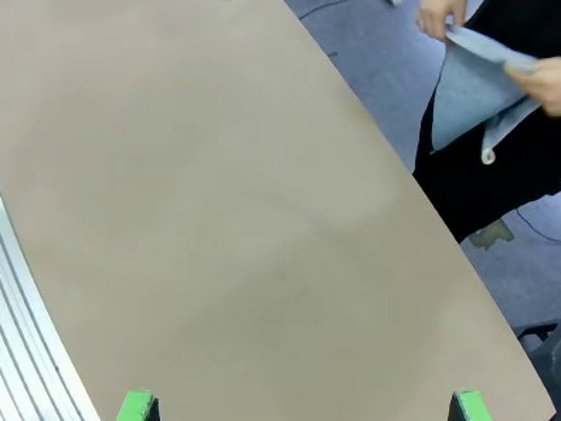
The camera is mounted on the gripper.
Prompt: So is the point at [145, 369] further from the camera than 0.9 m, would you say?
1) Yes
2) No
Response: 2

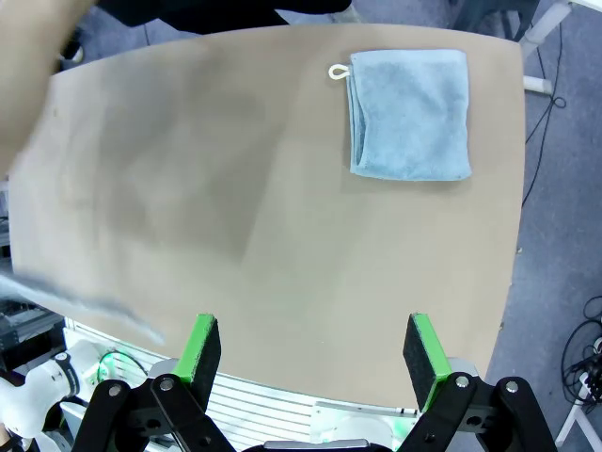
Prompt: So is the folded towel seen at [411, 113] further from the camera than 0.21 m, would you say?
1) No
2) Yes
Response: 2

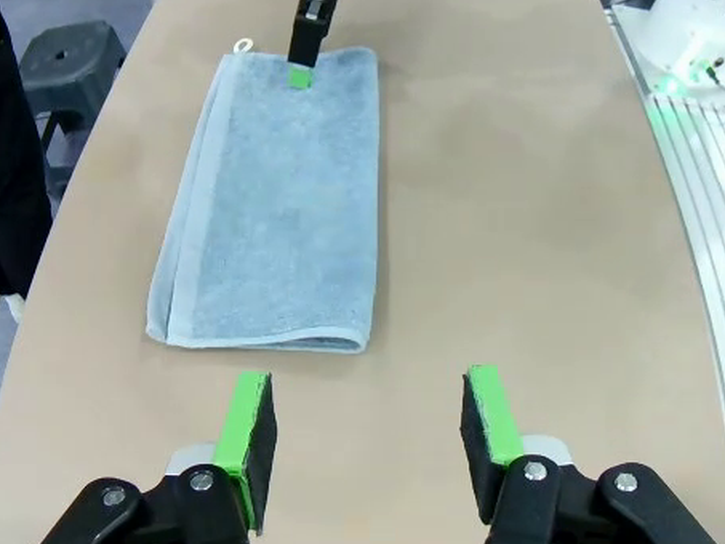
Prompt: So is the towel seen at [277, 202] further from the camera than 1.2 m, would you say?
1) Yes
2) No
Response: 2

